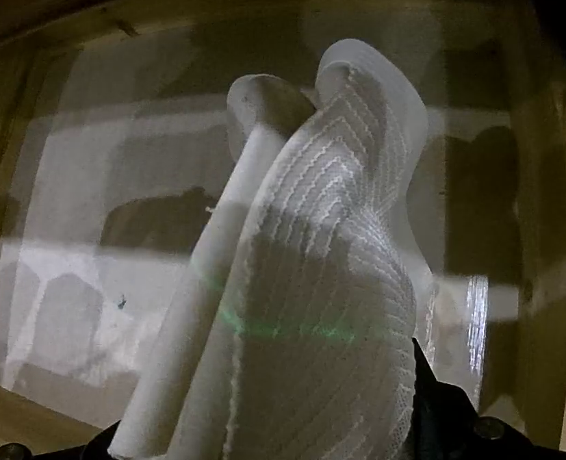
Prompt: What's the z-distance of pixel (x=252, y=64) from the camera in cm?
Response: 23.8 cm.

Prompt: What's the z-distance of pixel (x=285, y=65) from the camera in cm?
Response: 23.2 cm.

Prompt: What's the z-distance of pixel (x=462, y=186) from the camera in cm?
Response: 18.9 cm.

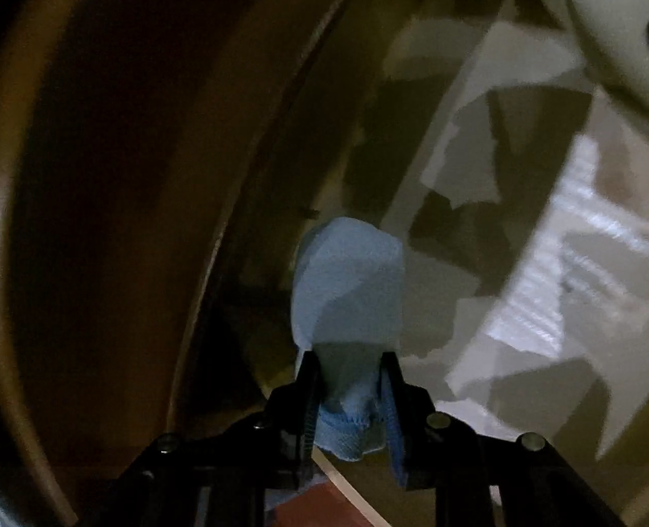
Prompt: What's the z-distance of pixel (x=523, y=312) from the camera in cm?
Response: 13.4 cm.

Prompt: What's the z-distance of pixel (x=439, y=207) from the camera in cm?
Response: 17.8 cm.

Prompt: What's the z-distance of pixel (x=200, y=79) from the camera in cm?
Response: 6.8 cm.

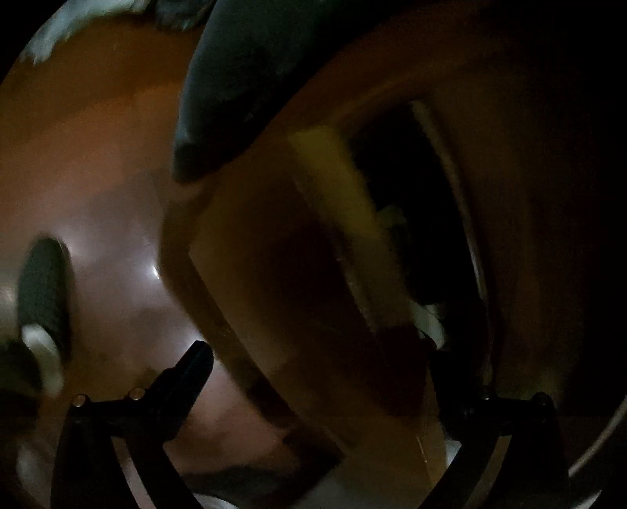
Prompt: What's the z-distance of pixel (x=154, y=204) from the camera in cm?
Response: 33.7 cm.

Prompt: What's the z-distance of pixel (x=152, y=359) from the camera in cm?
Response: 30.8 cm.

Prompt: What's the z-distance of pixel (x=193, y=411) from the camera in cm?
Response: 33.0 cm.

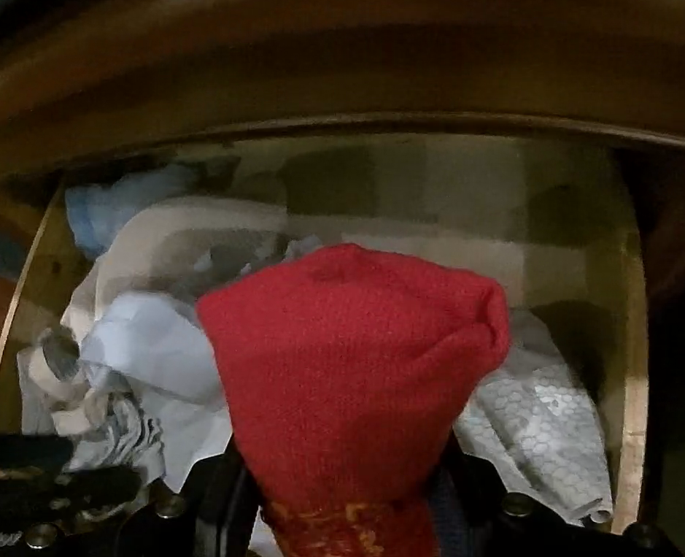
Prompt: What's the z-distance of pixel (x=532, y=481) from the camera in cm?
Response: 13.6 cm.

Prompt: What's the z-distance of pixel (x=150, y=100) from the camera in cm?
Response: 12.4 cm.

Prompt: What's the z-distance of pixel (x=529, y=228) from the camera in cm?
Response: 24.2 cm.

